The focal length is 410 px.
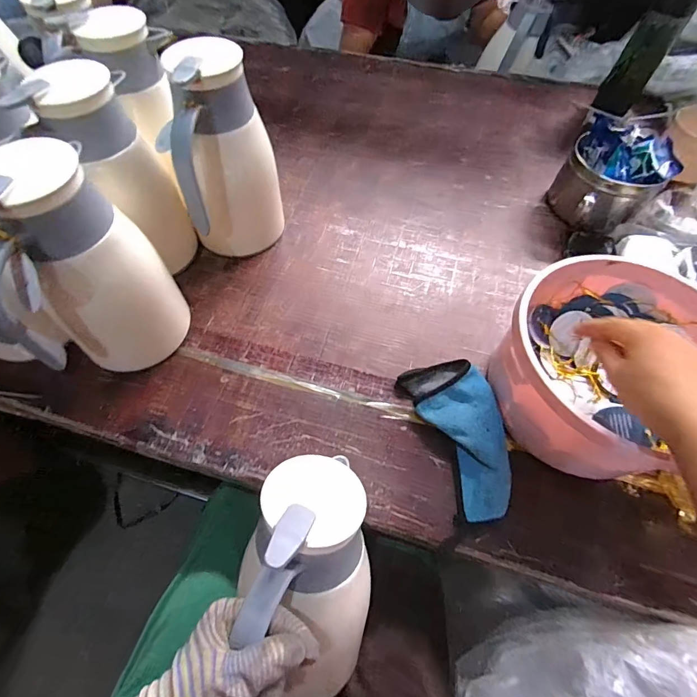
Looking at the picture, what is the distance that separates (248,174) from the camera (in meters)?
0.52

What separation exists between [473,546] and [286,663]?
0.23m

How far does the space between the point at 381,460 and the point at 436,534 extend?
0.300ft

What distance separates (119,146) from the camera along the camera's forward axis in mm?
437

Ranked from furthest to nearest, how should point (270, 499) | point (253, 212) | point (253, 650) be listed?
point (253, 212)
point (270, 499)
point (253, 650)

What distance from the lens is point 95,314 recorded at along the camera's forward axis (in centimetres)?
39.5

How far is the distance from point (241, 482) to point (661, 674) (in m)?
0.41

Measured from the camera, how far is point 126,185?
46.2cm

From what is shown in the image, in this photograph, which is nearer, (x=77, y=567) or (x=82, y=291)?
(x=82, y=291)

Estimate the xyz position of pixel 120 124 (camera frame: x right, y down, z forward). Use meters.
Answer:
(-0.257, -0.253, 0.431)

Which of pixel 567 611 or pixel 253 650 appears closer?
pixel 253 650

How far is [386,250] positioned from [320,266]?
0.11 metres

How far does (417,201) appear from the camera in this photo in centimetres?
69.4

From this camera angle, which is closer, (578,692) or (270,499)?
(270,499)

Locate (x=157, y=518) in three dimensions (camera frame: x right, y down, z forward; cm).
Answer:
(-48.4, 42.7, 99.6)

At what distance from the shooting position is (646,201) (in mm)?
634

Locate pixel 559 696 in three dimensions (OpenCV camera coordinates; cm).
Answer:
(19.3, 32.1, 40.3)

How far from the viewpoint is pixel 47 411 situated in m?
0.46

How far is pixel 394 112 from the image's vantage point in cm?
85.9

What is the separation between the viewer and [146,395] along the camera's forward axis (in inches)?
18.87

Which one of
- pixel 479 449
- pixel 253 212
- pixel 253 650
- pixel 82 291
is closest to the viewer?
pixel 253 650

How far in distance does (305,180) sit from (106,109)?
0.34 metres

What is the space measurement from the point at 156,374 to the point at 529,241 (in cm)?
58.2
